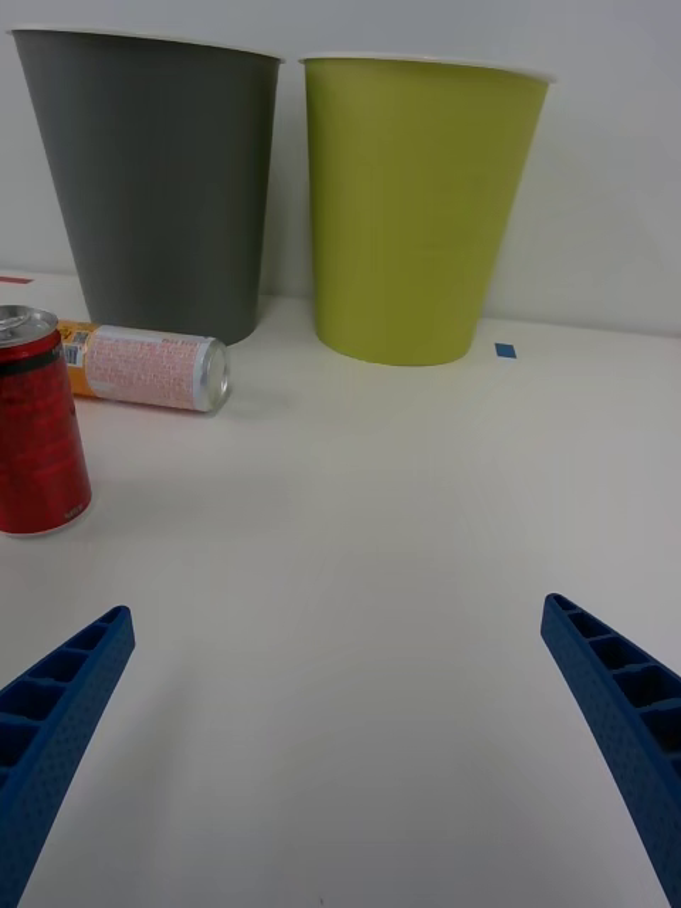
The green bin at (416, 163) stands 225 millimetres high.
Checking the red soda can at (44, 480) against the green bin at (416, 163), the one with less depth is the red soda can.
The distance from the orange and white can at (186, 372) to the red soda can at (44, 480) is 133 millimetres.
